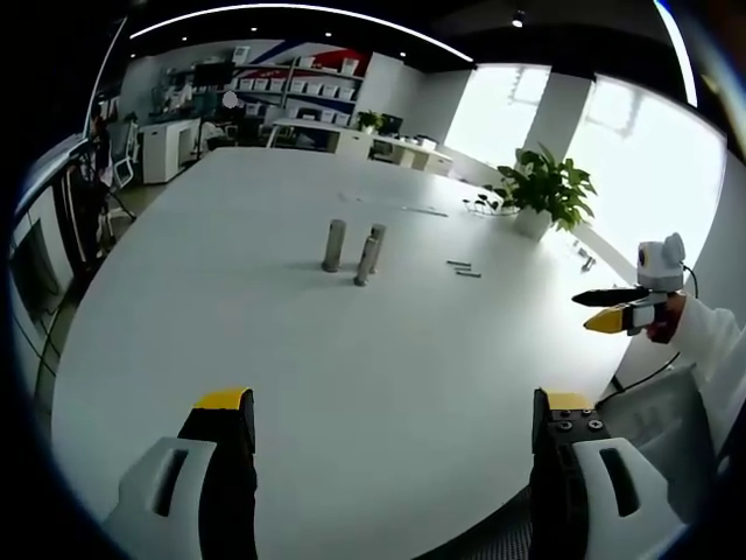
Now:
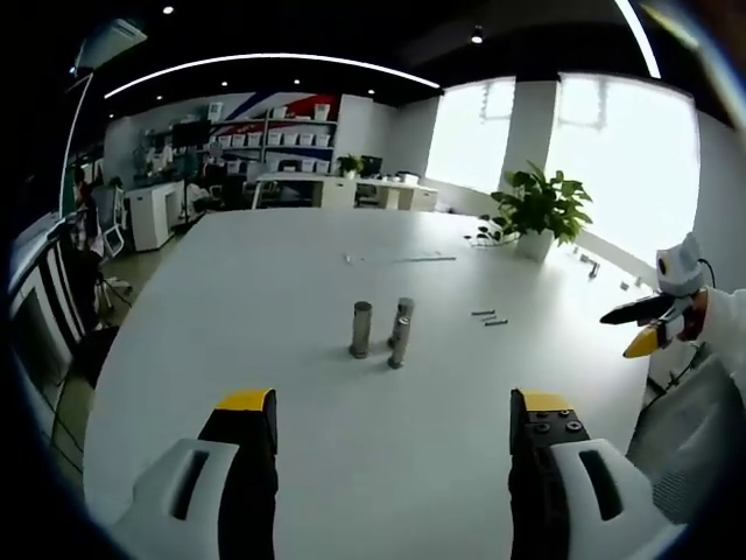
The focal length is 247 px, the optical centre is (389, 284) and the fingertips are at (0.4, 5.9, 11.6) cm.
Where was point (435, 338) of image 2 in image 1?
[405, 272]
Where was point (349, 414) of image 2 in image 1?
[305, 314]
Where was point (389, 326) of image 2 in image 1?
[361, 247]
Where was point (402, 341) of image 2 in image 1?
[368, 259]
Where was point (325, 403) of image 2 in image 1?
[287, 302]
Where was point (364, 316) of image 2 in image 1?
[337, 232]
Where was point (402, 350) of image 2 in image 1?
[367, 269]
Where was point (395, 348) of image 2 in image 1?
[361, 266]
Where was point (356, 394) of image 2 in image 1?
[316, 299]
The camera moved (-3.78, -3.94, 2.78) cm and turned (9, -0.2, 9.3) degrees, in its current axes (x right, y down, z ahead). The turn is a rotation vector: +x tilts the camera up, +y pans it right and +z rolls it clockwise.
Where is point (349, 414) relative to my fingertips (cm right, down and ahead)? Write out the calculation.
In image 1: (305, 314)
Lens distortion: too large to triangulate
Depth ~ 20.6 cm
Right of the camera ~ -3.8 cm
Down from the camera ~ 12.2 cm
Offset = (right, down, depth) - fingertips = (-3.8, 12.2, 20.6) - (0.4, 5.9, 11.6) = (-4.2, 6.3, 9.0) cm
Would the fingertips close on that exact spot? no
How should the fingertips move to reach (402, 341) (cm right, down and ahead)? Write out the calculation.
In image 1: (368, 259)
Lens distortion: small
With the camera's turn undone = (368, 259) rotated by (-9, 0.2, -9.3) degrees = (368, 301)
Shift in y = 301 - 341 = -40 px
Pixels from centre = 301 - 284 = 17 px
Depth = (focal length * move down - pixels from centre * move ahead) / shift = (247 * (-3.94) - 17 * 2.78) / (-40) = (-973.18 - 47.26) / (-40) = -1020.44 / (-40) = 25.5 cm
Right of the camera = (x - centre x) * depth / focal length = (402 - 389) * 25.5 / 247 = 1.3 cm
Down from the camera = (y - centre y) * depth / focal length = (341 - 284) * 25.5 / 247 = 5.9 cm
Offset = (right, down, depth) - fingertips = (1.3, 5.9, 25.5) - (0.4, 5.9, 11.6) = (0.9, 0.0, 13.9) cm
Would the fingertips close on that exact spot? no
